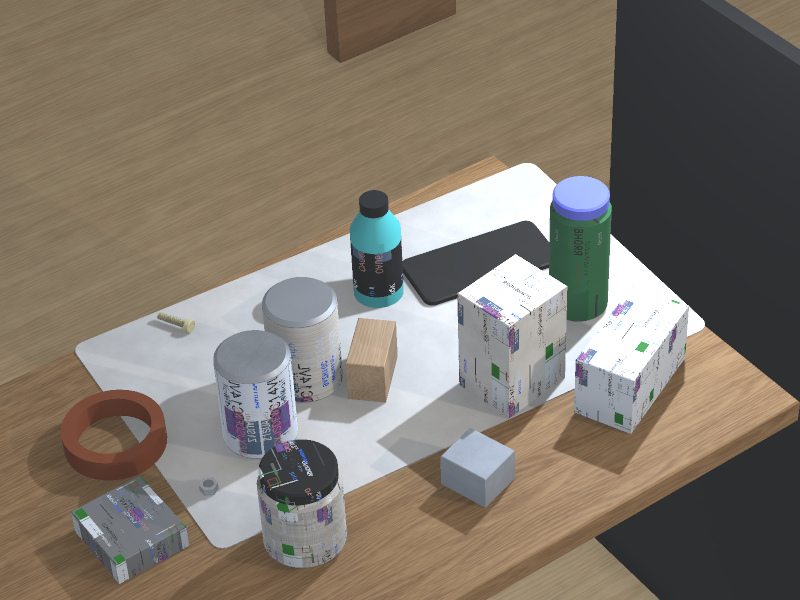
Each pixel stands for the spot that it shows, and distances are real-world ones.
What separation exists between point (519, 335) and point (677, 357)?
0.190 m

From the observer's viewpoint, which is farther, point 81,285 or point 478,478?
point 81,285

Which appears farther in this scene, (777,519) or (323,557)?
(777,519)

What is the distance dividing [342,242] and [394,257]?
0.133m

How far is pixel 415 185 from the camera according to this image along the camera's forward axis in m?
3.589

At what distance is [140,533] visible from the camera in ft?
6.223

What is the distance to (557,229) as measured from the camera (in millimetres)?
2057

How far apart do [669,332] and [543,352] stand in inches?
4.91

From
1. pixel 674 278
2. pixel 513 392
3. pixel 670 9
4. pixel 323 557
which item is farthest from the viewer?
pixel 674 278

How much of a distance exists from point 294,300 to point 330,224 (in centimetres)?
151.6

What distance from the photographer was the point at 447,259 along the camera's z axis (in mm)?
2201

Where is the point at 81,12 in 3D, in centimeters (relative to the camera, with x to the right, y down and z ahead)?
(-62.7, -56.6, 403.5)

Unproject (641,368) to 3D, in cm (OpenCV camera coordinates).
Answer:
(23.2, 6.6, 197.0)

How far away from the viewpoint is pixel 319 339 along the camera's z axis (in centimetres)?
200.1

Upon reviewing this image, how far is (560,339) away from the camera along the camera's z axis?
6.648 feet

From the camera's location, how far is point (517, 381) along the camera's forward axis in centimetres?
200.6

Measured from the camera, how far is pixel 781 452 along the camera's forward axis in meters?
2.452
